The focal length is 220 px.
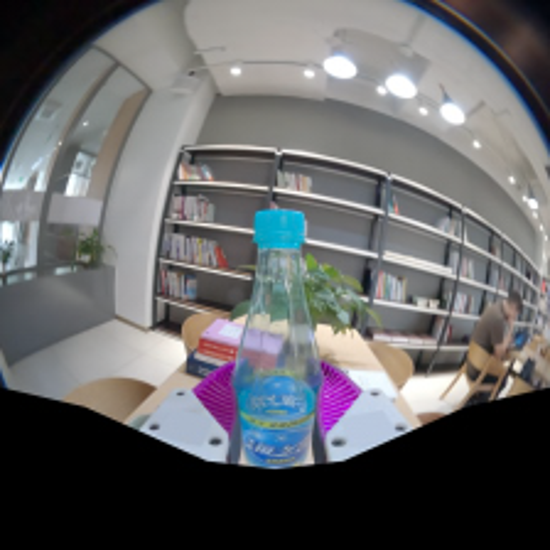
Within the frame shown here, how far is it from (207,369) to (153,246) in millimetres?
1862

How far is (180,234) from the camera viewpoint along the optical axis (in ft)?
6.798

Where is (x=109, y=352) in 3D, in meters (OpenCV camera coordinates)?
(-1.480, 0.694, 1.362)

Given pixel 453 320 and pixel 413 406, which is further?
pixel 453 320

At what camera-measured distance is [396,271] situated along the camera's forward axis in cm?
207.7

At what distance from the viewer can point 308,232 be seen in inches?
83.66

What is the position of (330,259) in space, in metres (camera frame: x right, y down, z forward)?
(0.548, -0.154, 2.117)

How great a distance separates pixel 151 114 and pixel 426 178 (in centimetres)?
352.5

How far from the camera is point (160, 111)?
1.712 metres

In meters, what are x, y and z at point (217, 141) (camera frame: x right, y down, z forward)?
(-0.689, -1.567, 2.108)

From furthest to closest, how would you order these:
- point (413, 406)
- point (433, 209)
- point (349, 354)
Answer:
point (433, 209) → point (413, 406) → point (349, 354)

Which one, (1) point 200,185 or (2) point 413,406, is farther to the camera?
(1) point 200,185

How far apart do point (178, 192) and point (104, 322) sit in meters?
1.714

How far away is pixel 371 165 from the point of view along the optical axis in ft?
6.573

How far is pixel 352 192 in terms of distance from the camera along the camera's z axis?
2049 millimetres

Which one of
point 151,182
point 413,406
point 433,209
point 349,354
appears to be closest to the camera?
point 349,354

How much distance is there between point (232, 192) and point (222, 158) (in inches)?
18.08

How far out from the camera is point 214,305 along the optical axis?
2.157m

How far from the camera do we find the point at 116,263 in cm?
192.7

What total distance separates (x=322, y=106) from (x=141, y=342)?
3336 mm

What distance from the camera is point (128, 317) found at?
1.977 meters

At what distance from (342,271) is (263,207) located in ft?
3.393

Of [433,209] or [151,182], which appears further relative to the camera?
[433,209]
